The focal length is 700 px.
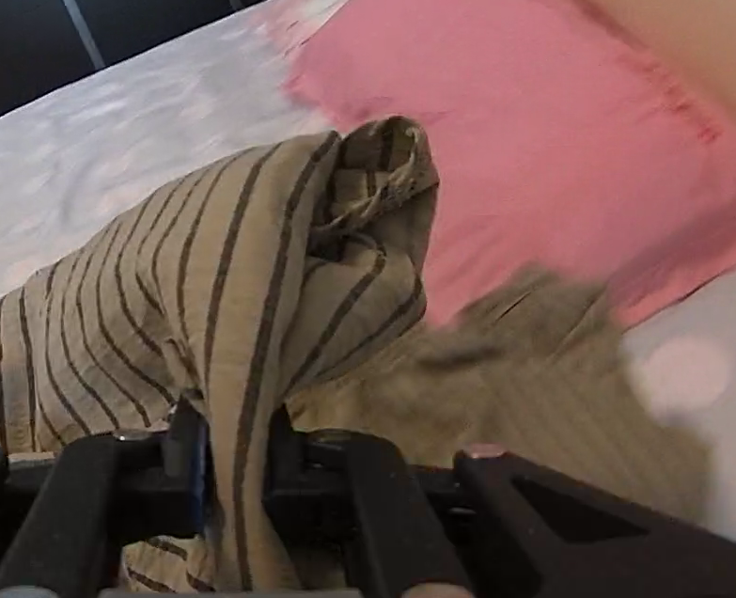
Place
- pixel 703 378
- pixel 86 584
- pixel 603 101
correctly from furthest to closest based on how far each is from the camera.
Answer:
pixel 603 101 > pixel 703 378 > pixel 86 584

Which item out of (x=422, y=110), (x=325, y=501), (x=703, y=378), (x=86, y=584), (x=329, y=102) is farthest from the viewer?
(x=329, y=102)

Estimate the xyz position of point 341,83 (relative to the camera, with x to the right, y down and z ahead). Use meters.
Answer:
(-0.031, -0.291, 0.928)

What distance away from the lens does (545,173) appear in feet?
2.038

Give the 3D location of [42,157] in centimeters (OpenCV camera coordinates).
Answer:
(-62.7, -27.1, 124.7)

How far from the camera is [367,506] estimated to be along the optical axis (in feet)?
0.260

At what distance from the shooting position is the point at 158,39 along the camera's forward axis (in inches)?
91.62

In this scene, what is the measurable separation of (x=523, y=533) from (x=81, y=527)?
0.155 feet

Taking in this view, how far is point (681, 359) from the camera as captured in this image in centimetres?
56.2

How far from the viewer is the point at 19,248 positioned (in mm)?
996

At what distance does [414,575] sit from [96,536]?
33 millimetres

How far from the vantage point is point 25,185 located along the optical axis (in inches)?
45.86

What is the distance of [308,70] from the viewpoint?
40.91 inches

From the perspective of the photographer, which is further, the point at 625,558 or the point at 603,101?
the point at 603,101

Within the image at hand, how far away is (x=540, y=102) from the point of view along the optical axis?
2.203 ft

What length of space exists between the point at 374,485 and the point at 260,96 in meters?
1.155

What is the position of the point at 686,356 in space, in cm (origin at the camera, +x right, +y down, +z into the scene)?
(27.6, 5.3, 56.3)

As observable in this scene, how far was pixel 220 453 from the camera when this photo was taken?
99mm

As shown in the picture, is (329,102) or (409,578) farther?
(329,102)

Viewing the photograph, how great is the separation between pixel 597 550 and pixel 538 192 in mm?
572

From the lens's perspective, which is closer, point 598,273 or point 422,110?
point 598,273

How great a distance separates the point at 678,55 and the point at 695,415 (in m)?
0.401

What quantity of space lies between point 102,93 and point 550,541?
5.116ft
